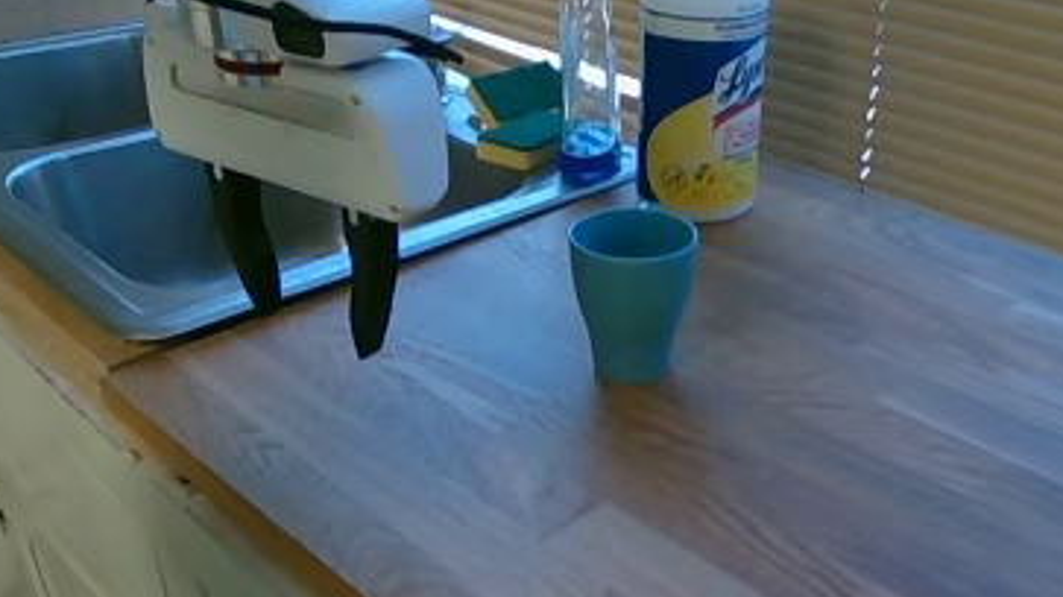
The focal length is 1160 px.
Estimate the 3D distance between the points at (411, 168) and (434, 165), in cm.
1.6
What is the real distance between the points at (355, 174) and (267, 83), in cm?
7.0
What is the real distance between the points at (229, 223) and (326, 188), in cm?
10.6
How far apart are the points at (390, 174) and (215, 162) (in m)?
0.15
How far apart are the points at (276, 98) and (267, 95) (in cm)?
0.7
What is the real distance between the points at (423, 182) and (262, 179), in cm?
14.5
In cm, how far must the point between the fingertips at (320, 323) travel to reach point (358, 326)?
5.1
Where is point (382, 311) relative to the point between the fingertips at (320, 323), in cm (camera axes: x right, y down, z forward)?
4.3, -0.5, -3.4
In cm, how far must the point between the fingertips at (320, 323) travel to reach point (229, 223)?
7.6
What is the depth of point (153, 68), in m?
0.64
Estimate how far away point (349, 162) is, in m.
0.57
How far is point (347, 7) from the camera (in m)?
0.54
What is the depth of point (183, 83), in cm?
63.1
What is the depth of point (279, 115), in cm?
59.1
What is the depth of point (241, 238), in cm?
66.9
